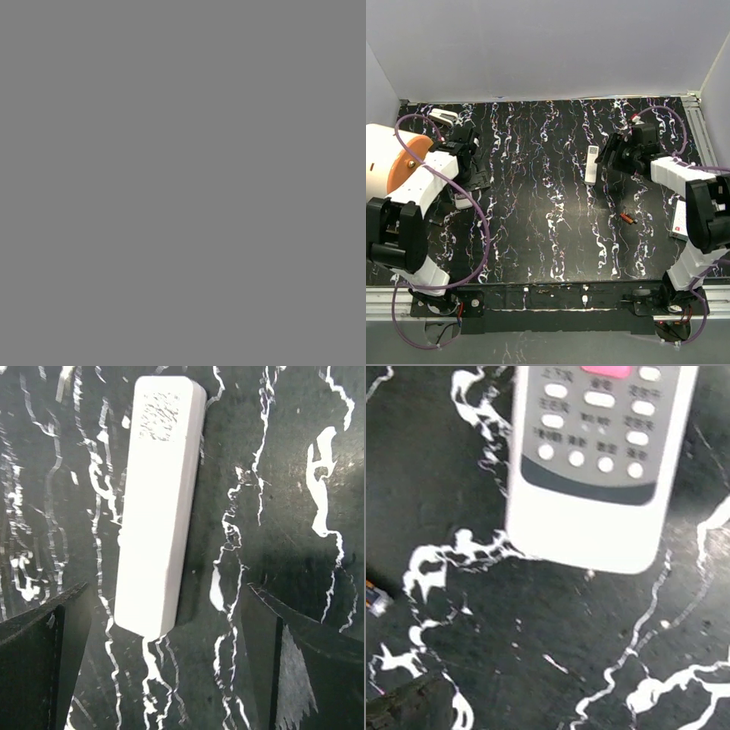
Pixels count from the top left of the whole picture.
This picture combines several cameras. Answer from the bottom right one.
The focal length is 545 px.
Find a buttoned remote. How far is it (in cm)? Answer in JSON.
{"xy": [606, 436], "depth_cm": 16.9}
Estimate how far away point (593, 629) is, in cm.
22.6
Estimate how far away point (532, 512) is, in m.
0.18
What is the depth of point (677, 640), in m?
0.23
